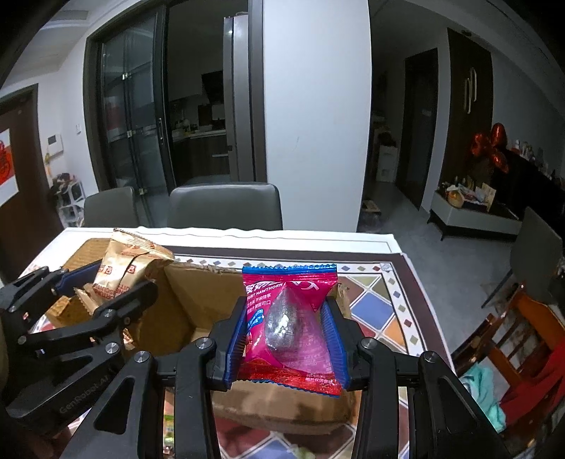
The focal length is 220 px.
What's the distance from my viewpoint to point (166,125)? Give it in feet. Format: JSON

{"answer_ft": 3.9}

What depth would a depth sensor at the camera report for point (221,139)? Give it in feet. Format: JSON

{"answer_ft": 9.6}

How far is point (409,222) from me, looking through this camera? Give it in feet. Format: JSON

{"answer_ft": 6.8}

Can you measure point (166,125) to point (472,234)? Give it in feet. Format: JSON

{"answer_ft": 10.2}

